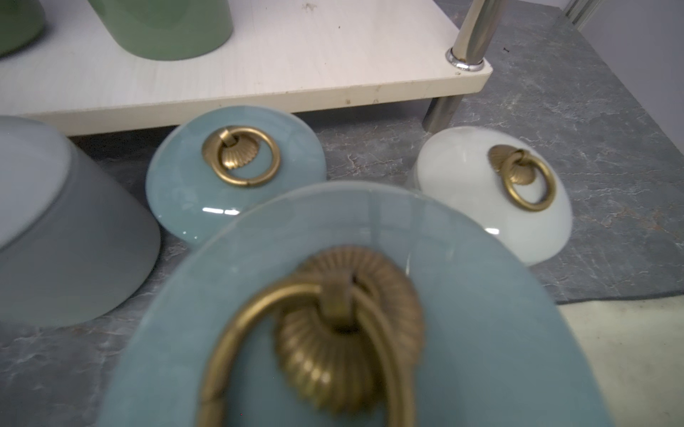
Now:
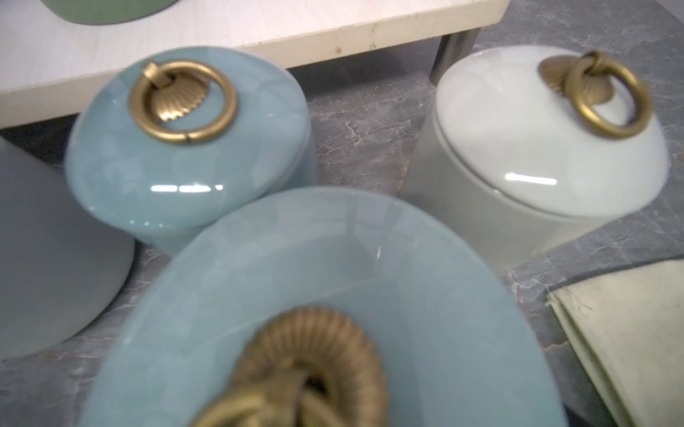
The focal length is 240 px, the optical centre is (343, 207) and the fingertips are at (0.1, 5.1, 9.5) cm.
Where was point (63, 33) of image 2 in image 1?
[126, 64]
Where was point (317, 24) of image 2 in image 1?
[333, 81]
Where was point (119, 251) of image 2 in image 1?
[151, 243]
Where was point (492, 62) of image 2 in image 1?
[464, 137]
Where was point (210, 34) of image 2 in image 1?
[247, 79]
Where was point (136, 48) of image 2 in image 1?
[187, 85]
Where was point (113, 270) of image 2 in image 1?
[143, 259]
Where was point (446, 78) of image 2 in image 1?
[429, 142]
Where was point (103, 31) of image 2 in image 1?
[159, 66]
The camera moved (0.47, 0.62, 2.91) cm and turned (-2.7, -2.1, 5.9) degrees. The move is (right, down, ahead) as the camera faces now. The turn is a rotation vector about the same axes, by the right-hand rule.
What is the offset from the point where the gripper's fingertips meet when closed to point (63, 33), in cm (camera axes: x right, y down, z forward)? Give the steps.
Match in image 1: (126, 64)
Lens distortion: small
With the camera's turn undone = (126, 64) rotated by (2.7, 2.1, -5.9) degrees = (122, 76)
Shift in x = 122 − 63 = 59 px
Pixels from centre = 122 − 343 = -221 px
Depth = (focal length × move right − pixels from centre × move ahead) ÷ shift = (240 × 0.47 − (-221) × 2.91) ÷ 59 = (112.8 − (-643.11)) ÷ 59 = 755.91 ÷ 59 = 12.8 cm
Right of the camera ≈ -15.0 cm
Down from the camera ≈ -8.7 cm
Offset = (right, down, depth) − fingertips = (-15.0, -8.7, 12.8) − (0.1, 5.1, 9.5) = (-15.1, -13.8, 3.3) cm
Between the fingers? no
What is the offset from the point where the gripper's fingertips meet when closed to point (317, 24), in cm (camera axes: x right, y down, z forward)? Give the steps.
Match in image 1: (333, 81)
Lens distortion: small
With the camera's turn undone = (333, 81) rotated by (2.7, 2.1, -5.9) degrees = (328, 68)
Shift in y = 68 − 24 = 44 px
Pixels from centre = 68 − 207 = -139 px
Depth = (focal length × move down − pixels from centre × move ahead) ÷ shift = (240 × 0.62 − (-139) × 2.91) ÷ 44 = (148.8 − (-404.49)) ÷ 44 = 553.29 ÷ 44 = 12.6 cm
Right of the camera ≈ -1.4 cm
Down from the camera ≈ -9.0 cm
Offset = (right, down, depth) − fingertips = (-1.4, -9.0, 12.6) − (0.1, 5.1, 9.5) = (-1.5, -14.1, 3.1) cm
Between the fingers? no
